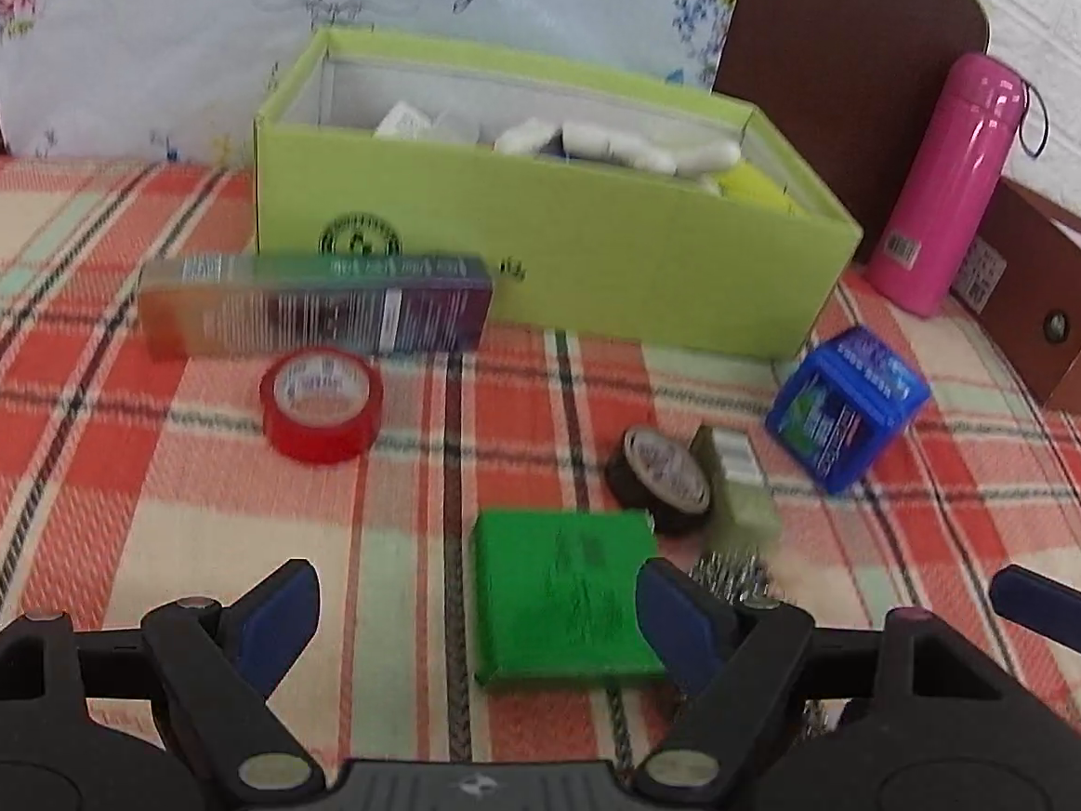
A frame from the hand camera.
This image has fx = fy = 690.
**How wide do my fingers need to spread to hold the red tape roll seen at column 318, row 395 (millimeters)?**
approx. 44 millimeters

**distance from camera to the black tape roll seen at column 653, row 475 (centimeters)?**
approx. 25.3 centimeters

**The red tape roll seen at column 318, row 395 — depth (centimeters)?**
approx. 25.2 centimeters

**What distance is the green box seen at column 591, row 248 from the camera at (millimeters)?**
approx. 297 millimeters

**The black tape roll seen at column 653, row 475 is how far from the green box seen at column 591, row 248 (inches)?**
approx. 4.2 inches

